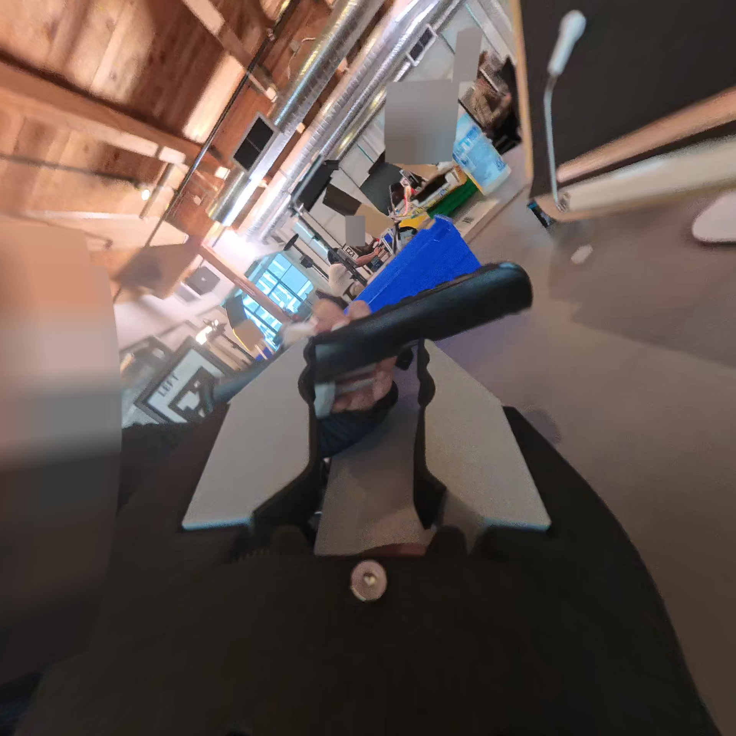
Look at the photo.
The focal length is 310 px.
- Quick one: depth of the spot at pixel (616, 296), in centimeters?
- ~24 cm
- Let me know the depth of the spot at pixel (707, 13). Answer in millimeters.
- ~119 mm
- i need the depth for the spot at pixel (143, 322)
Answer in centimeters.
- ~477 cm
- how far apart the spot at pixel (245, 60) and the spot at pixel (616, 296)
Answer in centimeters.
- ~460 cm
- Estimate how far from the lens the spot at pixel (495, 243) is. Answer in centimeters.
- ~55 cm
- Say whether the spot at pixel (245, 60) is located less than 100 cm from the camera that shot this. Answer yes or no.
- No
